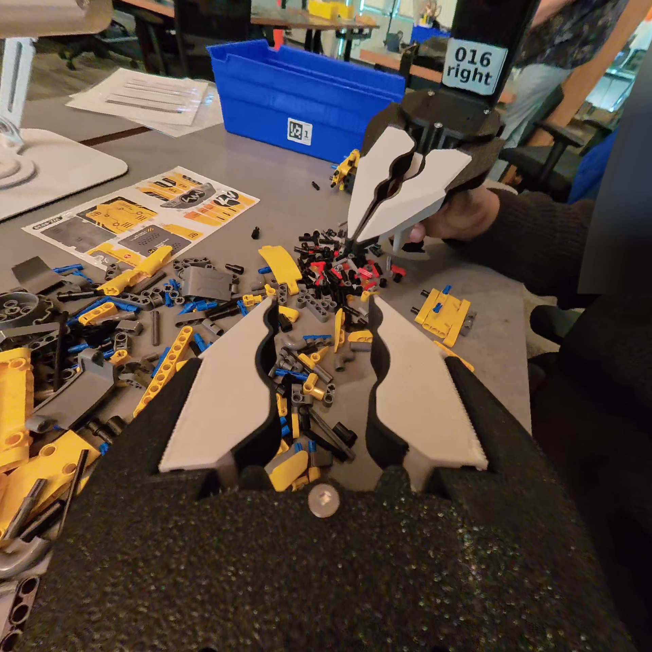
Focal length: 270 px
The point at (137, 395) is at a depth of 6.9 in.
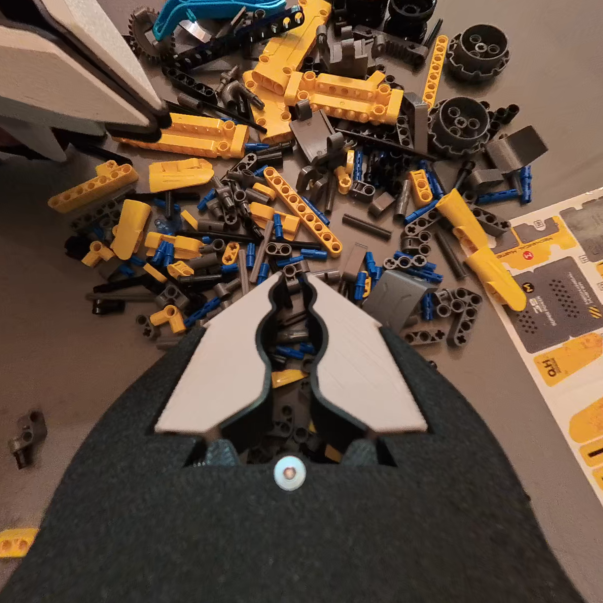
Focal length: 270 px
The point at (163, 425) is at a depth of 2.5 in.
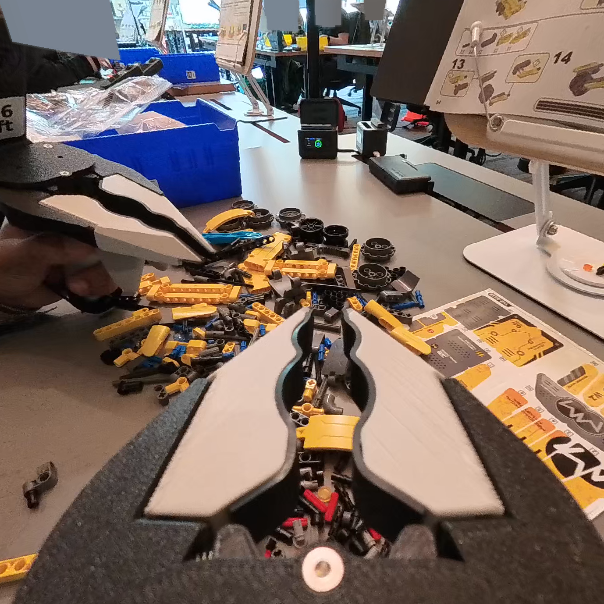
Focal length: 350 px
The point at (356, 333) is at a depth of 4.6 in.
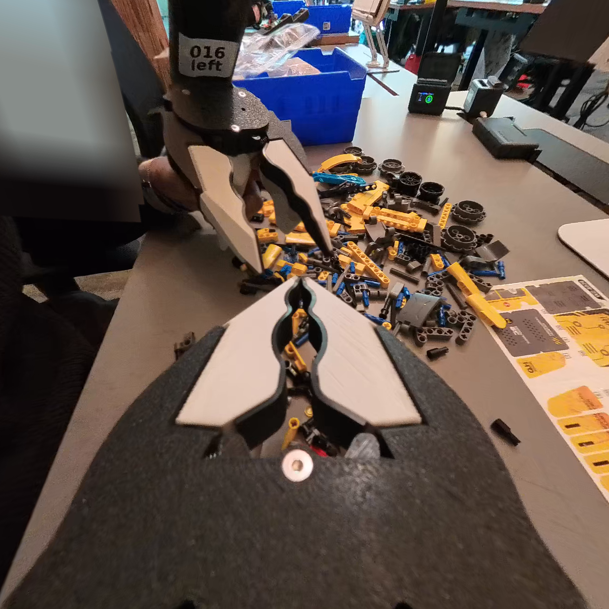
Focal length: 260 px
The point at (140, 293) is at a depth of 10.2 in.
